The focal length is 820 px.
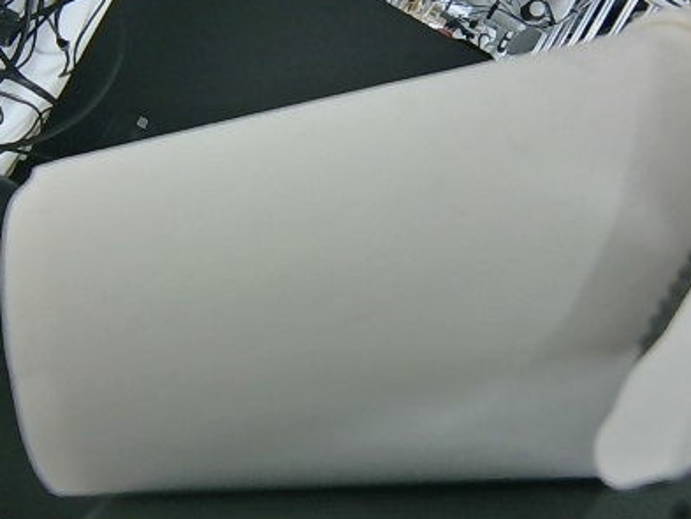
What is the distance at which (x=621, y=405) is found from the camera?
85mm

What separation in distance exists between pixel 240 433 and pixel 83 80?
1.952 ft

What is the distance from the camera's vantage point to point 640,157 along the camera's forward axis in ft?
0.319

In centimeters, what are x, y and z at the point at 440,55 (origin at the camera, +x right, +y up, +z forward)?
(7.1, 15.4, 60.9)

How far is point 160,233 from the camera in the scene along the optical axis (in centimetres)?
11.1

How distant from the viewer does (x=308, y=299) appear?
0.103 m

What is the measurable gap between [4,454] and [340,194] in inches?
26.27

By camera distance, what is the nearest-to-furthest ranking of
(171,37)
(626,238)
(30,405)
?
(626,238) → (30,405) → (171,37)

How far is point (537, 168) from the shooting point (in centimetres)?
9.9

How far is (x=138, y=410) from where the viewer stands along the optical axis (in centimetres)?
11.1

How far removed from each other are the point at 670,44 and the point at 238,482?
0.082 meters

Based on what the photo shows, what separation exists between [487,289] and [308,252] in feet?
0.075

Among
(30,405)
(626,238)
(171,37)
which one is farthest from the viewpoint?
(171,37)

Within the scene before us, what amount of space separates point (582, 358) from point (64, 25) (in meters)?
0.773

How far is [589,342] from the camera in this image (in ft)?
0.323

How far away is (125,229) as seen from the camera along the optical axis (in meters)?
0.113

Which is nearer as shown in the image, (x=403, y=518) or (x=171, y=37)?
(x=403, y=518)

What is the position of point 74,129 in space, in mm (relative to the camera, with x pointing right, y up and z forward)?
(-214, 103, 649)

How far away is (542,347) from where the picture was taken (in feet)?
0.324

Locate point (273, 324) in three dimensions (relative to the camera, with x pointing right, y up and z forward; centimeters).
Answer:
(-0.9, -0.8, 10.4)

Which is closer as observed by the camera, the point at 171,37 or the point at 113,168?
the point at 113,168

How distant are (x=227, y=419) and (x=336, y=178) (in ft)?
0.114
